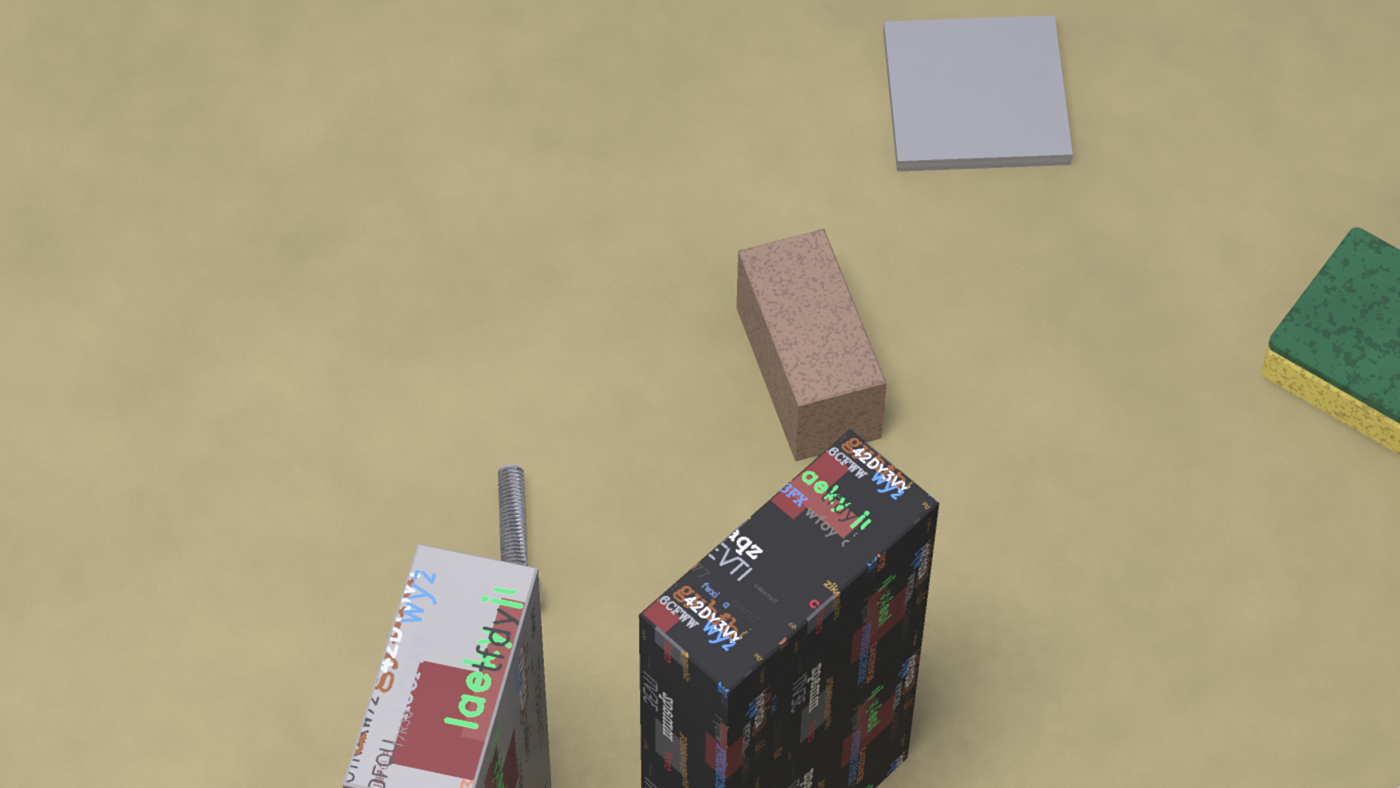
> depth from camera for the tile near (976,93)
(A) 4.7 ft
(B) 10.3 ft
(C) 2.2 ft
(A)
> Which of these is closer to the viewer: pixel (398,757) or pixel (657,249)?
(A) pixel (398,757)
(B) pixel (657,249)
(A)
> What's the distance between pixel (471,192) and the box near (810,343)?
(A) 0.9 ft
(B) 0.5 ft
(C) 0.3 ft
(D) 0.2 ft
(B)
